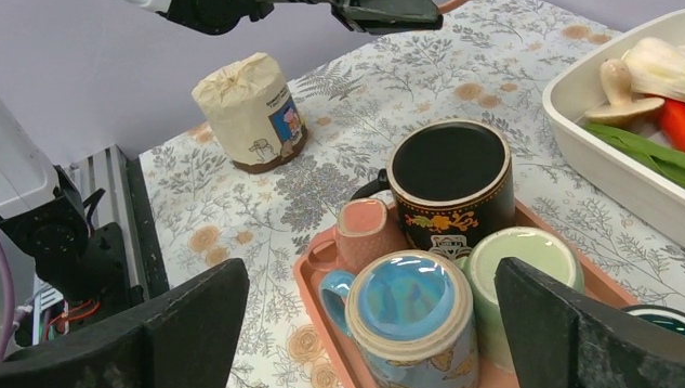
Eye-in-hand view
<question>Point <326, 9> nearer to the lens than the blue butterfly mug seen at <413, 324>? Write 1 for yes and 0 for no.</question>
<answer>0</answer>
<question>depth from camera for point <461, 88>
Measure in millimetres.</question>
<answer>I'd say 661 millimetres.</answer>
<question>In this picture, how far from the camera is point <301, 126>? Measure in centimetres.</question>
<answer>Maybe 64.4 centimetres.</answer>
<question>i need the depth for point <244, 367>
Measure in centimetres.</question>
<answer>44.6 centimetres.</answer>
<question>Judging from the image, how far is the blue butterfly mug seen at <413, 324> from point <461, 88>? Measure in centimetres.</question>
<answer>I get 46.0 centimetres.</answer>
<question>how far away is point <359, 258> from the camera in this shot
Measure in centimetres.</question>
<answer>Close to 39.0 centimetres.</answer>
